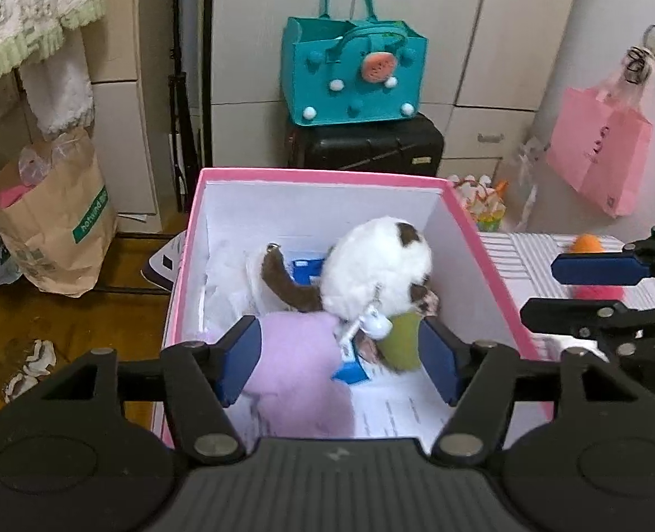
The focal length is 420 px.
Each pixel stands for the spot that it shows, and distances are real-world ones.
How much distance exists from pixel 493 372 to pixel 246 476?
0.204ft

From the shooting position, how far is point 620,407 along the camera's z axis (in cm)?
6.3

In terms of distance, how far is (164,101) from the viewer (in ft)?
3.623

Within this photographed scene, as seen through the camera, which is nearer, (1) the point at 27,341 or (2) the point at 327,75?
(2) the point at 327,75

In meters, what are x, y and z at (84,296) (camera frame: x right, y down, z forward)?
(-0.716, 0.104, 1.084)

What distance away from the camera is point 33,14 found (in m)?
0.520

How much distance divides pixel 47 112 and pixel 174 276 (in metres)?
0.716

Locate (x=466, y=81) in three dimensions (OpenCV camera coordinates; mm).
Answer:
(396, -518, 1057)

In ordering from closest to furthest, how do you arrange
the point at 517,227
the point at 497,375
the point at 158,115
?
the point at 497,375, the point at 158,115, the point at 517,227

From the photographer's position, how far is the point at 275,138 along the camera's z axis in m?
1.040

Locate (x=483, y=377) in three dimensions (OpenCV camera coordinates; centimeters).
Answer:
(3.5, 2.6, 8.8)

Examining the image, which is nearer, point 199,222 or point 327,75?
point 199,222

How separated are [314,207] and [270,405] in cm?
16.4

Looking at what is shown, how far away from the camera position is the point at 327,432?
0.259m

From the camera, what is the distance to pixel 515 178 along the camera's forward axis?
1257 mm

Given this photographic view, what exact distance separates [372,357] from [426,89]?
94.4 centimetres

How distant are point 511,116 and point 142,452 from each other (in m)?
1.388

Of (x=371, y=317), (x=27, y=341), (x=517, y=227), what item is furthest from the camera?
(x=517, y=227)

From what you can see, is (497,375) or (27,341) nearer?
(497,375)

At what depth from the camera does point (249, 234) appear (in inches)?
13.97

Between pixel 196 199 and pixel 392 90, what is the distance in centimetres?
69.0

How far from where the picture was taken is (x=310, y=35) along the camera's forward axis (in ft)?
2.664

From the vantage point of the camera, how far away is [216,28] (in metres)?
0.792
